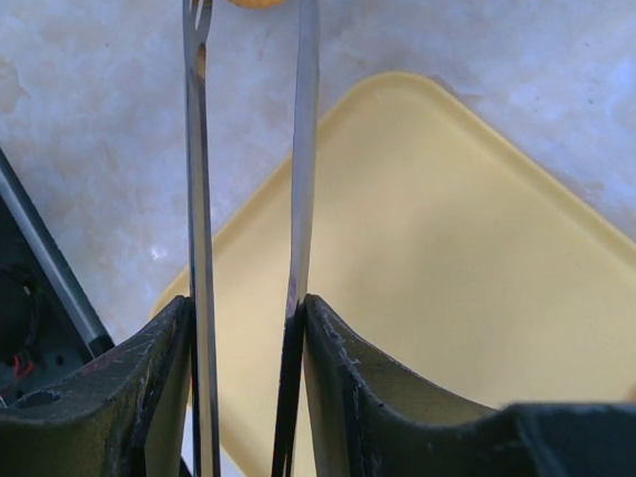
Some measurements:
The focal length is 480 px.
I'd like the distance from the camera to the point at (x=405, y=79). Round it.
The depth is 10 inches.
I want to know how far the point at (x=319, y=316) is from the camera. Round it.
5 inches from the camera.
How far is the point at (x=617, y=97) from where the picture was taken? Round it.
Estimated at 10 inches.
How far does the point at (x=617, y=97) sit from the point at (x=325, y=456)? Round it.
Close to 9 inches.
What's the distance from my viewpoint to the point at (x=495, y=229)? Round it.
Roughly 10 inches.
Not the pixel distance, the real one: how far is the point at (x=506, y=58) from the point at (x=319, y=316)? Round it.
Roughly 8 inches.
